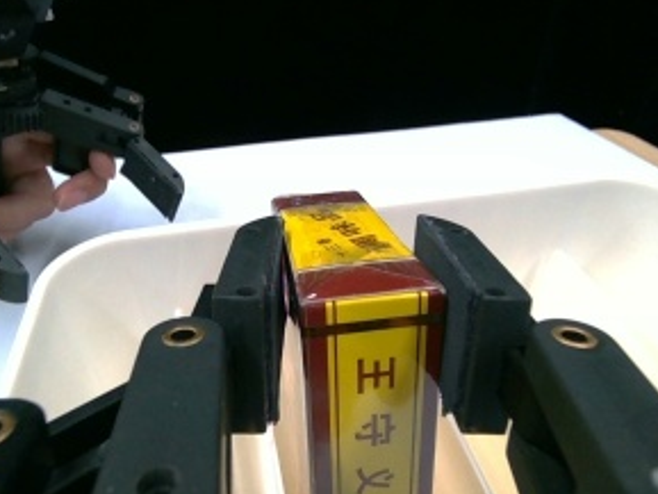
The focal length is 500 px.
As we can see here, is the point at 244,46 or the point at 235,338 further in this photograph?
the point at 244,46

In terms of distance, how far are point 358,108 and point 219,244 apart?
91.8 cm

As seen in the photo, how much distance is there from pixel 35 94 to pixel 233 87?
769mm

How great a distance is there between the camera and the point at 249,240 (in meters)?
0.099

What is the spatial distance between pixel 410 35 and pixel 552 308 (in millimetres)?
895

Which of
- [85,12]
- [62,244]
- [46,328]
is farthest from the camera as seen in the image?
[85,12]

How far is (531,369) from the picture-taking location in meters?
0.073

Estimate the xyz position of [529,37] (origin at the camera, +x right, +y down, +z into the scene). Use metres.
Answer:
(0.420, -0.441, 1.050)

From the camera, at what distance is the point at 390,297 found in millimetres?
83

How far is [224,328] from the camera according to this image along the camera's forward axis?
7.7 cm

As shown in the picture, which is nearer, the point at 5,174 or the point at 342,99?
the point at 5,174

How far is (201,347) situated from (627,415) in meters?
0.054

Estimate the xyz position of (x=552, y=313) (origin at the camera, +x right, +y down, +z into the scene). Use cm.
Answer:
(9.3, 2.7, 21.0)

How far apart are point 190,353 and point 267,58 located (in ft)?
3.126

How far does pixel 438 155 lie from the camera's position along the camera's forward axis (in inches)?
16.31

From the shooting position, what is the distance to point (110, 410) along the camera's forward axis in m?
0.069

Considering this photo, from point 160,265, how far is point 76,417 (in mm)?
113

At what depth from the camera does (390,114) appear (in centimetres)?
107.1

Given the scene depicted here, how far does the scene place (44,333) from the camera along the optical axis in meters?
0.139

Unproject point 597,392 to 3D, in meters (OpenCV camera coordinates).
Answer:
(0.033, 0.018, 0.063)

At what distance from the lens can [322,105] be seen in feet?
3.347

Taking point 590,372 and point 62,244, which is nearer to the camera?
point 590,372

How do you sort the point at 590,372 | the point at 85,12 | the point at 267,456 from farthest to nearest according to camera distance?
the point at 85,12, the point at 267,456, the point at 590,372
